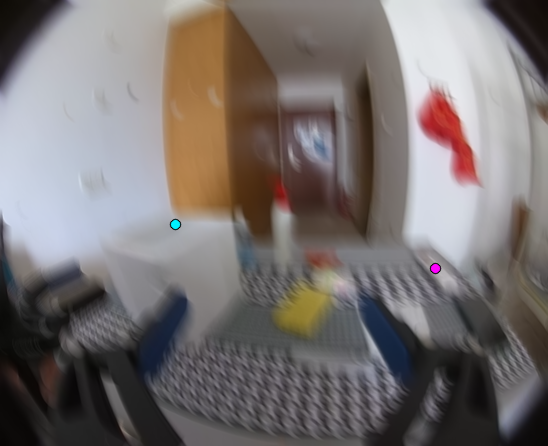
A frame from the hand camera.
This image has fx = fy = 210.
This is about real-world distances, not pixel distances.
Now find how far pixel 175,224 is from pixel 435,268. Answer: Roughly 23.2 in.
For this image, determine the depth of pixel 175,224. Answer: It's 15.5 in away.
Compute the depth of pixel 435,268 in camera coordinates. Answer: Approximately 15.1 in.
